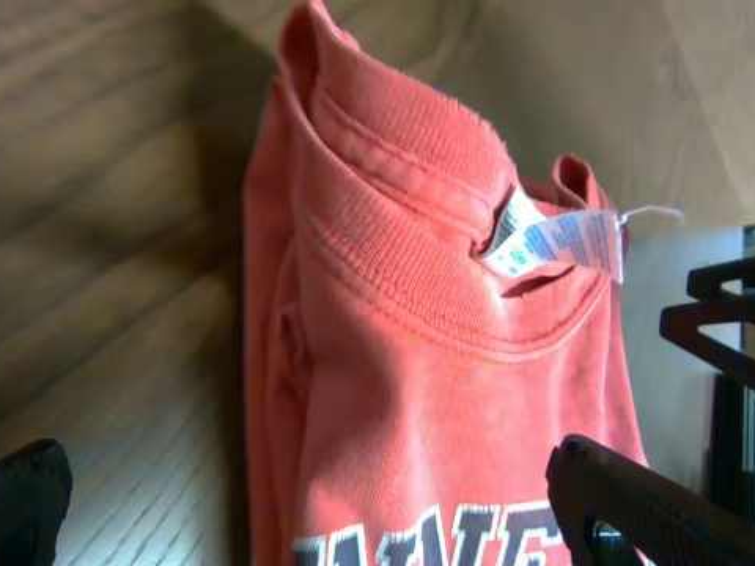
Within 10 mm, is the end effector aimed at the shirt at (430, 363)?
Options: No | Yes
No
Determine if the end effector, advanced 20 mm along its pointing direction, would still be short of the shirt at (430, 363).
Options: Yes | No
Yes
